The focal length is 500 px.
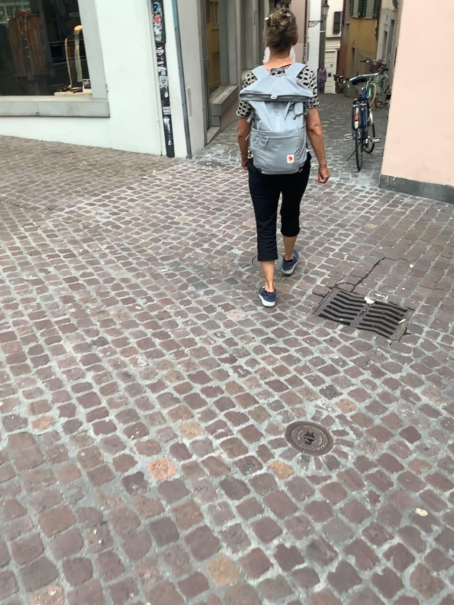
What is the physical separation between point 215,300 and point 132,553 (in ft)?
5.66

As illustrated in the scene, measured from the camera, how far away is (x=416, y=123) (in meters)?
4.47

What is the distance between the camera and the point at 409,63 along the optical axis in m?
4.32

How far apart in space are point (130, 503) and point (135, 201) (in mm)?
3274

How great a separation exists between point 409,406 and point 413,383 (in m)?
0.20

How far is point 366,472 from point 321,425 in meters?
0.29

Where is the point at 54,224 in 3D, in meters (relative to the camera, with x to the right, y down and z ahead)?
(-1.38, -0.58, 4.05)

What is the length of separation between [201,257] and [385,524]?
2300mm

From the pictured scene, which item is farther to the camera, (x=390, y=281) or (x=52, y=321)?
(x=390, y=281)

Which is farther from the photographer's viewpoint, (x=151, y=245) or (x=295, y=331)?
(x=151, y=245)

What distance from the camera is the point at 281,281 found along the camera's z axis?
11.1 feet

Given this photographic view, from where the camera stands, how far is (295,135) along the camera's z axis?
8.56 ft

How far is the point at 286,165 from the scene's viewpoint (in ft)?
8.71

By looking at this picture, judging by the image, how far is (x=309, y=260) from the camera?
12.0ft

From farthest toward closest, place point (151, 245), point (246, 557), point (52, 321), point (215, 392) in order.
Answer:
point (151, 245) → point (52, 321) → point (215, 392) → point (246, 557)

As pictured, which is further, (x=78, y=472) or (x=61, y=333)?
(x=61, y=333)

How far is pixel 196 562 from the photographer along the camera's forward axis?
1587 mm

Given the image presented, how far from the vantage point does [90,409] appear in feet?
7.15

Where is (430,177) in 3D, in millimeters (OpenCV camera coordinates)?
(1851, -1076, 4555)

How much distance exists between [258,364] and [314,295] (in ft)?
2.83

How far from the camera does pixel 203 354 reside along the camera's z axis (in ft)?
8.54

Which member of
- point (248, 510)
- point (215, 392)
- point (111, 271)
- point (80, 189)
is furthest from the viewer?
point (80, 189)

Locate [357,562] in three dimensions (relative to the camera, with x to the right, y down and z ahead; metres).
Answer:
(0.42, 0.86, 1.63)
